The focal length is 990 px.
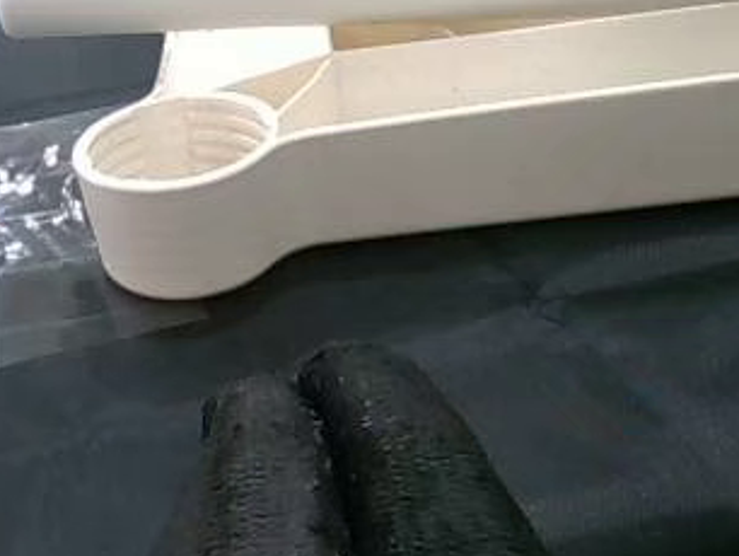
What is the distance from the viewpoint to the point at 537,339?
0.729ft

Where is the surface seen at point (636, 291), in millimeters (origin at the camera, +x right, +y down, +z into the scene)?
(60, 3, 234)

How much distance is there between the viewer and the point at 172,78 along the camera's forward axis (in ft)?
0.91

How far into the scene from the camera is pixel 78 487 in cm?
19.3

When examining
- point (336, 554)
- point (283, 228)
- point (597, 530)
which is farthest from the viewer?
point (283, 228)

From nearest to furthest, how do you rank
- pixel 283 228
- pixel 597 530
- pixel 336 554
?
pixel 336 554
pixel 597 530
pixel 283 228

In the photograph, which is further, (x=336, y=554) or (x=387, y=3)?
(x=387, y=3)

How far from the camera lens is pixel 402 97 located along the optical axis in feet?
0.90

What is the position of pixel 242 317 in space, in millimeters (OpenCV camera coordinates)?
(-31, 10, 234)

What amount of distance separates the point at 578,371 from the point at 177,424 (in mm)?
86

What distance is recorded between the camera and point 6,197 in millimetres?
290

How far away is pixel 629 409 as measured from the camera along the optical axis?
0.20 m

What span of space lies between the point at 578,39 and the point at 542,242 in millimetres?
66

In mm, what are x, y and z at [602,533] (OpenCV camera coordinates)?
(41, 46, 181)

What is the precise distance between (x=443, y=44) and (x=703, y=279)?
0.10 m

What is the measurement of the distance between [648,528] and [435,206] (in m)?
0.09

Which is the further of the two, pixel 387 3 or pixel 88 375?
pixel 387 3

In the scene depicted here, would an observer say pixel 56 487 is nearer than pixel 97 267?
Yes

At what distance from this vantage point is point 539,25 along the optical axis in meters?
0.28

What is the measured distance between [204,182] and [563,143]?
0.09m

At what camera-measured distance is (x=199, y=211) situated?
0.734 ft

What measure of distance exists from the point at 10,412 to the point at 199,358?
0.145 ft

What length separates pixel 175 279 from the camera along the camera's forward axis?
0.765 ft
